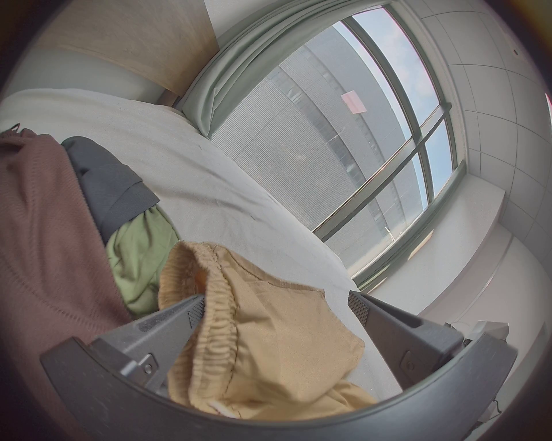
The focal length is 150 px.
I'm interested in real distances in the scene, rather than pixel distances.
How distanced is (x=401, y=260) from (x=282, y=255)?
210.6 centimetres

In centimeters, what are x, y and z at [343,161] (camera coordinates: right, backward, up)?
(60.4, -121.5, 53.5)

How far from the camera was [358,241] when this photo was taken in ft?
5.23

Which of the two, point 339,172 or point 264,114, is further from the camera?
point 339,172

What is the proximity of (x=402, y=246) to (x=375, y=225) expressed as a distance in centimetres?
60.4

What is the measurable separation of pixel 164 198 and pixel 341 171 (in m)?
1.38

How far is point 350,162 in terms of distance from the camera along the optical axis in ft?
4.05

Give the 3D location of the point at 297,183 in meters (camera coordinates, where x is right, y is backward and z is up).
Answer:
(0.183, -1.240, 0.316)

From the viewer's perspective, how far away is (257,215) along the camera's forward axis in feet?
1.75

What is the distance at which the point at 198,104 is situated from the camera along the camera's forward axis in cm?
64.8

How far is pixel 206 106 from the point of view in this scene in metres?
0.68

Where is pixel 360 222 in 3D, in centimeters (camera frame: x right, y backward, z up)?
(90.8, -145.9, -2.0)

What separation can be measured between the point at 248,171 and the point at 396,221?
1853 millimetres

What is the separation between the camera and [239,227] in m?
0.36

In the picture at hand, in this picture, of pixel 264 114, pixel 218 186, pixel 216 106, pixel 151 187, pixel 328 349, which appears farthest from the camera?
pixel 264 114

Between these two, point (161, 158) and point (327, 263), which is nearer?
point (161, 158)

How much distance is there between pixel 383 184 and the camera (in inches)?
48.38

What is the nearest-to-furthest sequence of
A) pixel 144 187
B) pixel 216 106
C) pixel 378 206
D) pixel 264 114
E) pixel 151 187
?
1. pixel 144 187
2. pixel 151 187
3. pixel 216 106
4. pixel 264 114
5. pixel 378 206

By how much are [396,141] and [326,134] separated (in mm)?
886

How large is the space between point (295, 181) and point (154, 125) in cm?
104.4

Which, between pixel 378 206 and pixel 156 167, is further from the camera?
pixel 378 206

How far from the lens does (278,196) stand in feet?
4.12

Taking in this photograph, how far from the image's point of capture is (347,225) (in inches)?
56.59
